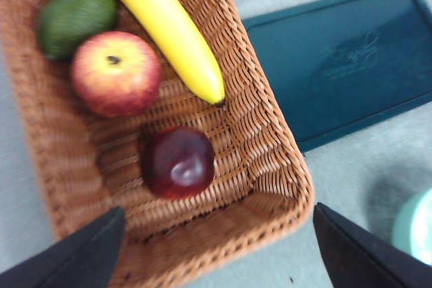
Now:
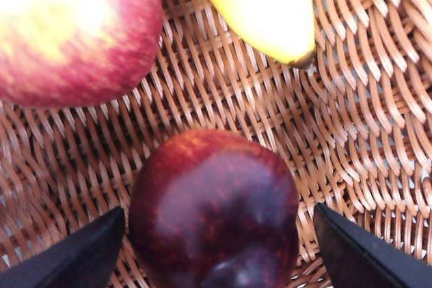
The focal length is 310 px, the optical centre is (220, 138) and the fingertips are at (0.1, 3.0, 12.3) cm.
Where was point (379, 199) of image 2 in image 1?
[260, 170]
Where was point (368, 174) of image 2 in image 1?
[254, 158]
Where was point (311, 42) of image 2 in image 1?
[222, 95]
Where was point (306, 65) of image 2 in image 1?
[222, 105]
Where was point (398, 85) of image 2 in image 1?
[256, 112]
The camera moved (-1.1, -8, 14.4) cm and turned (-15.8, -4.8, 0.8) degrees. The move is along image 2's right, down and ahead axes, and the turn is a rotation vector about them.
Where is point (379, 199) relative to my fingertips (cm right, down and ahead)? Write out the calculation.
In image 1: (260, 170)
Lens distortion: small
Corrected for the turn = (260, 170) rotated by (15.8, 4.8, -0.8) degrees = (287, 83)
Shift in y = 83 - 199 = -116 px
Pixels from centre = 83 - 138 = -55 px
Depth = (focal length * move down - pixels from centre * move ahead) / shift = (310 * (-8) - (-55) * 14.4) / (-116) = (-2480 - (-792)) / (-116) = -1688 / (-116) = 14.6 cm
Right of the camera = (x - centre x) * depth / focal length = (379 - 220) * 14.6 / 310 = 7.5 cm
Down from the camera = (y - centre y) * depth / focal length = (199 - 138) * 14.6 / 310 = 2.9 cm
From the fingertips = (right, down, depth) - fingertips = (7.5, 2.9, 14.6) - (0.1, 3.0, 12.3) = (7.4, -0.1, 2.3) cm
Between the fingers? no
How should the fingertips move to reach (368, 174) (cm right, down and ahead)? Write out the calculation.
In image 1: (254, 158)
Lens distortion: small
Corrected for the turn = (254, 158) rotated by (15.8, 4.8, -0.8) degrees = (281, 70)
Shift in y = 70 - 174 = -104 px
Pixels from centre = 70 - 138 = -68 px
Depth = (focal length * move down - pixels from centre * move ahead) / shift = (310 * (-8) - (-68) * 14.4) / (-104) = (-2480 - (-979.2)) / (-104) = -1500.8 / (-104) = 14.4 cm
Right of the camera = (x - centre x) * depth / focal length = (368 - 220) * 14.4 / 310 = 6.9 cm
Down from the camera = (y - centre y) * depth / focal length = (174 - 138) * 14.4 / 310 = 1.7 cm
From the fingertips = (right, down, depth) - fingertips = (6.9, 1.7, 14.4) - (0.1, 3.0, 12.3) = (6.8, -1.3, 2.1) cm
Between the fingers? no
